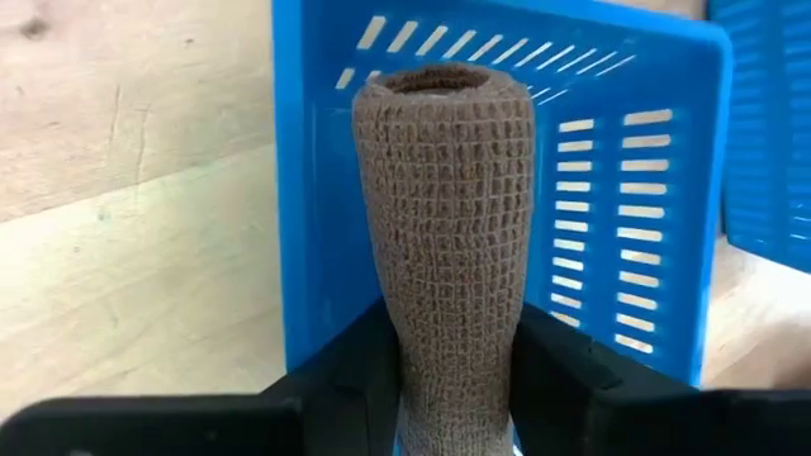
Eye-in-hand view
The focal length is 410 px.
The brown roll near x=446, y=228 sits 45 millimetres from the gripper's fingertips.
